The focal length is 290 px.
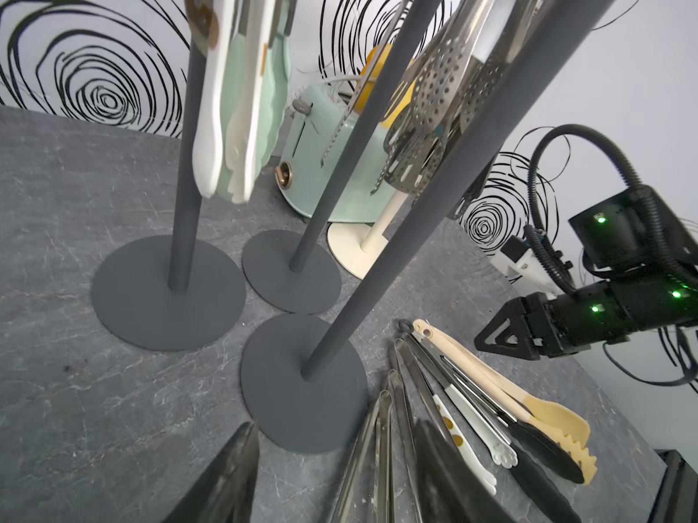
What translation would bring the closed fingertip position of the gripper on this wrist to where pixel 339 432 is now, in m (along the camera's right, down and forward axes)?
(-0.005, 0.103, 0.187)

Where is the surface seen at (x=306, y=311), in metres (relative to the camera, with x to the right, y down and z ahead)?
(-0.054, 0.058, 0.358)

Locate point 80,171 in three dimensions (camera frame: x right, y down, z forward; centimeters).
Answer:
(-32.3, -10.1, 33.4)

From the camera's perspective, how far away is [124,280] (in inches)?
10.83

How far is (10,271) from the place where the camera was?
0.24 m

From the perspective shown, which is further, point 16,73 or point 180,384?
point 16,73

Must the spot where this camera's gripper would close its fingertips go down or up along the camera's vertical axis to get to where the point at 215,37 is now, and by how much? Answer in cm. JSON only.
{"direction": "up", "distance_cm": 13.6}

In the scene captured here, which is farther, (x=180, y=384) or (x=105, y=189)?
(x=105, y=189)

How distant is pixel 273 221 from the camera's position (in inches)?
17.41

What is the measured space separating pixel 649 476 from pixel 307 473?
553 mm

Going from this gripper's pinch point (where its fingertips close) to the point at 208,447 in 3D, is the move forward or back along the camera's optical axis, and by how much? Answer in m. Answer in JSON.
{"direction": "forward", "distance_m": 0.131}

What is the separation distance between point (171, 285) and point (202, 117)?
0.700ft

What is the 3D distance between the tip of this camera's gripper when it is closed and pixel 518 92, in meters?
0.15

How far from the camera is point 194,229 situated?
25.2 cm

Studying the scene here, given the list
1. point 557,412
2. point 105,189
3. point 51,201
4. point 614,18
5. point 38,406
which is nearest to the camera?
point 38,406

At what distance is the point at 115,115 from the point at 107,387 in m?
0.41

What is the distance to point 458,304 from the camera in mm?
532

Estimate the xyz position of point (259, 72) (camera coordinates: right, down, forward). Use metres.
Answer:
(-0.039, -0.077, 0.125)

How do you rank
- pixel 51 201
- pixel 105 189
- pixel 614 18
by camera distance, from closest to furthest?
1. pixel 51 201
2. pixel 105 189
3. pixel 614 18

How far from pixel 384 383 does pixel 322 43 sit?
1.728ft

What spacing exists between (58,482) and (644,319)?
0.49 m

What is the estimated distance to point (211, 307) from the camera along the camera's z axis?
30.1 cm

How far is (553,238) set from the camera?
67.1 cm

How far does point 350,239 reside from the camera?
496 mm

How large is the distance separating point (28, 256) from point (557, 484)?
0.62 meters

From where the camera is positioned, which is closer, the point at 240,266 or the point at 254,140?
the point at 254,140

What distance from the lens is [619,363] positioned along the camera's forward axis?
1.937 feet
